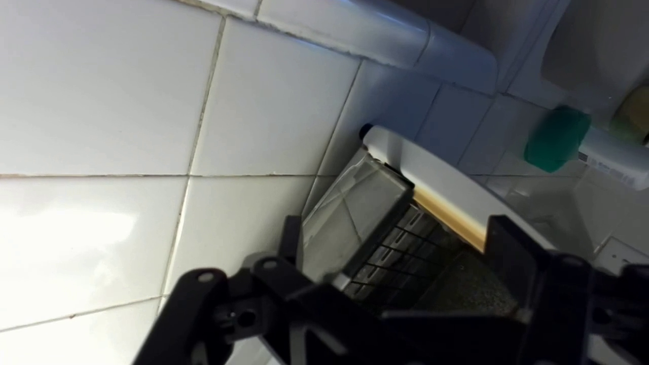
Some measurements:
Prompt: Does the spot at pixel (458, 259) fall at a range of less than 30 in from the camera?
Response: Yes.

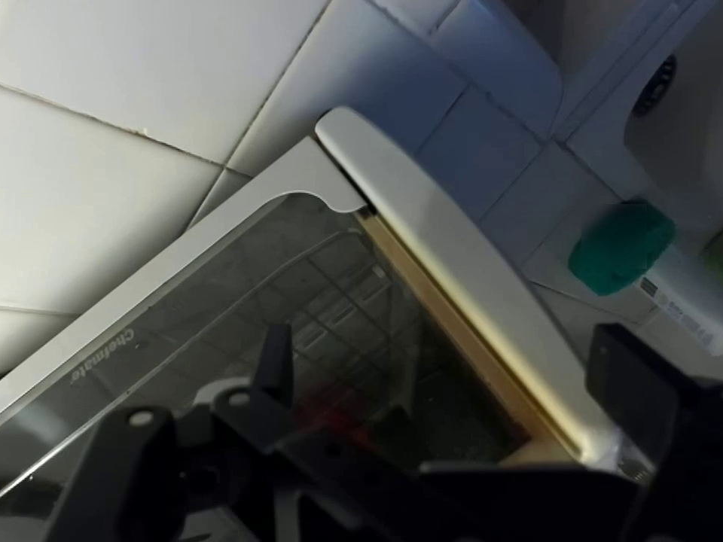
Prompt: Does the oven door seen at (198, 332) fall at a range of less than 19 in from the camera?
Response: Yes.

